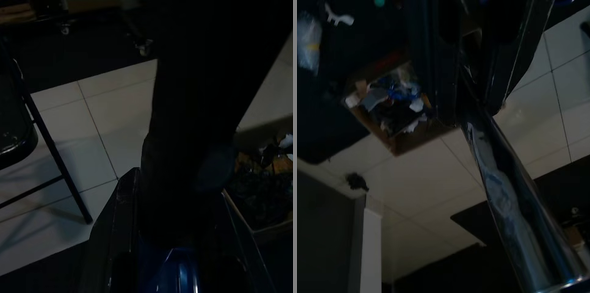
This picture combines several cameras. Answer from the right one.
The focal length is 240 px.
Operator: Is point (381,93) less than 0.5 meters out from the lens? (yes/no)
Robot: No.
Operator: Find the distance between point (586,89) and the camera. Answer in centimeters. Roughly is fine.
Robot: 94 centimeters.
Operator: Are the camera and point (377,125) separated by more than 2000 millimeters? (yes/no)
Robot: No.
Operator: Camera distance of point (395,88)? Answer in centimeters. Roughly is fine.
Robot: 62 centimeters.
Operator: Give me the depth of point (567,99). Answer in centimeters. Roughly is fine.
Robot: 95 centimeters.
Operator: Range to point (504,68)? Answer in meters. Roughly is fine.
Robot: 0.07 meters.
